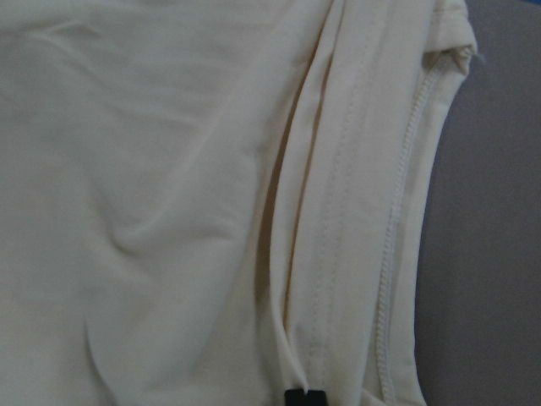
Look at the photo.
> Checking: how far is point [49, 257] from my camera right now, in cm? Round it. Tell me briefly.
Maybe 16 cm.
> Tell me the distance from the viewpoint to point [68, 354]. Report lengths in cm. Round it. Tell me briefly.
Estimated at 16 cm.
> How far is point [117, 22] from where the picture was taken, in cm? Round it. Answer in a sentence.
That's 17 cm.
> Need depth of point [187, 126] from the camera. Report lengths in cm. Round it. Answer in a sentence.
It's 17 cm away.
